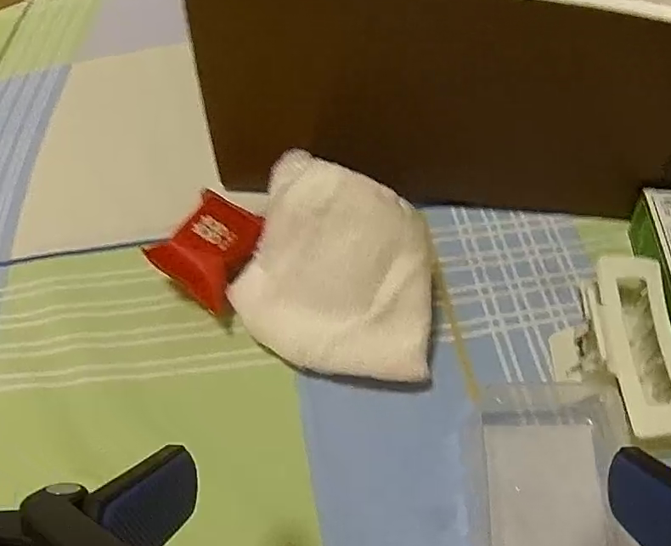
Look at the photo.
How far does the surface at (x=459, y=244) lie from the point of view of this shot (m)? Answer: 0.296
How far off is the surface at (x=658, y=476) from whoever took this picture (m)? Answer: 0.103
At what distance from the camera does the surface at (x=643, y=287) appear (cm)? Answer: 24.6
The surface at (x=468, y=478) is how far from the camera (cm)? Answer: 22.7
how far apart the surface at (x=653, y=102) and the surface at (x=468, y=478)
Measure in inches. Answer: 6.8
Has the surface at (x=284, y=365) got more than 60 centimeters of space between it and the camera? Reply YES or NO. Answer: NO
